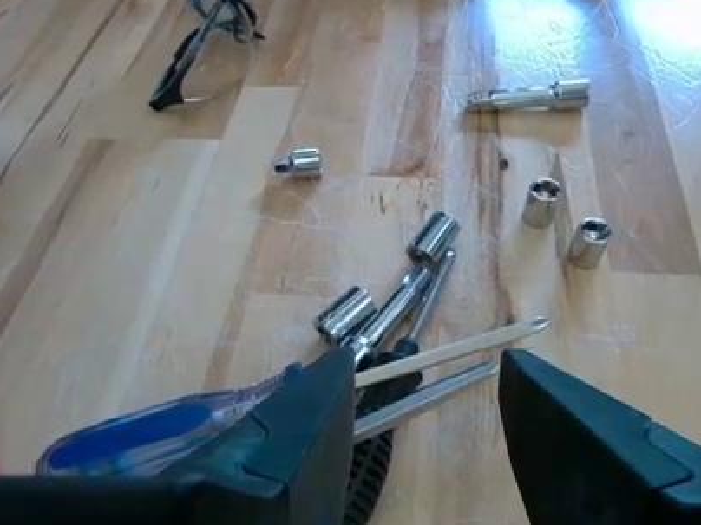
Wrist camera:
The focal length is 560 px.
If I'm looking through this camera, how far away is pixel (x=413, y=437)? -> about 23.0 centimetres
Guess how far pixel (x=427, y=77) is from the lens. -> about 37.0 centimetres
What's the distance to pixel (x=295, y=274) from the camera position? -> about 28.4 centimetres
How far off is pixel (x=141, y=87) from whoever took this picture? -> about 38.6 centimetres
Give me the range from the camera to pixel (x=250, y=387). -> about 24.8 centimetres
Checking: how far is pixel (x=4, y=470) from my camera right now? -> about 23.5 centimetres
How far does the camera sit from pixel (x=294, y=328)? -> about 26.5 centimetres
